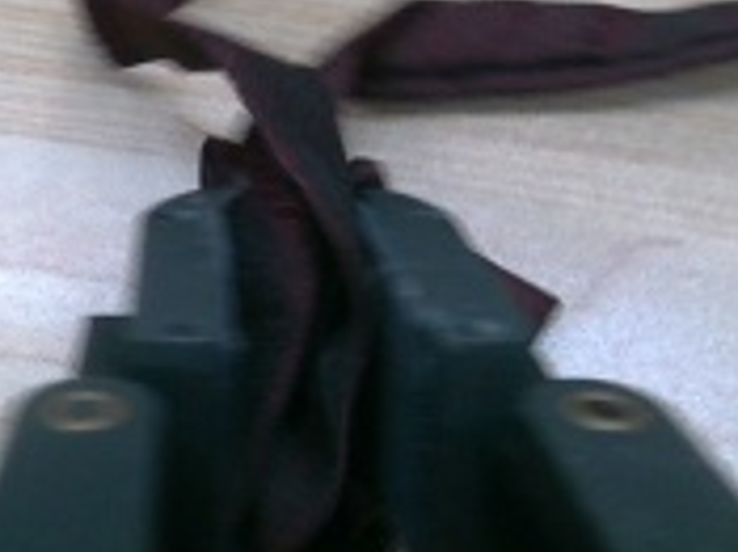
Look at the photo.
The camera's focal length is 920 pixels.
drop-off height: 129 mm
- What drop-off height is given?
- The drop-off height is 129 mm.
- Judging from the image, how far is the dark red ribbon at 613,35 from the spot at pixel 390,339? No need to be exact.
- About 6 cm.
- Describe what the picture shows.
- A blurry close-up of dark gripper jaws around a dark strip of fabric, above a pale surface with a wood-grain look.
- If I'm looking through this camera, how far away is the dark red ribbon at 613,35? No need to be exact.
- About 13 cm.
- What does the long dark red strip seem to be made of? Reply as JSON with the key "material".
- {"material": "fabric"}
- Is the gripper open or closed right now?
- The gripper is partly open, with the dark fabric strip between its jaws.
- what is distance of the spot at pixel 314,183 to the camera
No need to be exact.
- About 9 cm.
